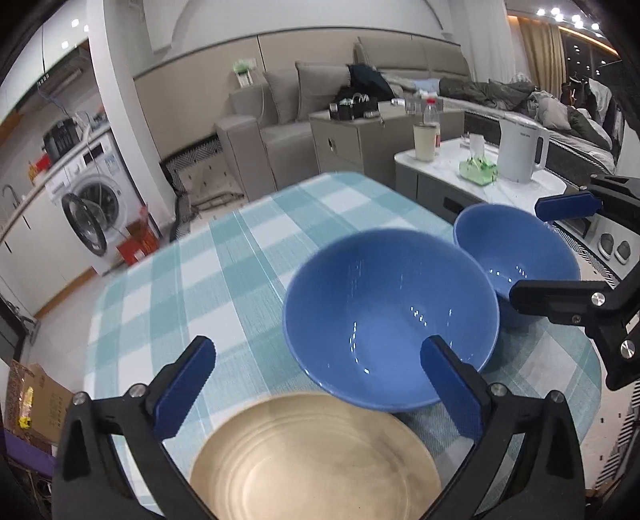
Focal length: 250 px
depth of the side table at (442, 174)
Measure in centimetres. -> 68.0 centimetres
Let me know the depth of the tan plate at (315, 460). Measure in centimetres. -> 16.5 centimetres
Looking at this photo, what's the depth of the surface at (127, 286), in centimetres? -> 40.0 centimetres
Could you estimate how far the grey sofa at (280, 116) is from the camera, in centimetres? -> 158.0 centimetres
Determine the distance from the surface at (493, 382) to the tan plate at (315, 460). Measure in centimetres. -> 19.0 centimetres
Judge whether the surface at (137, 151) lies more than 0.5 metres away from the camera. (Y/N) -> Y
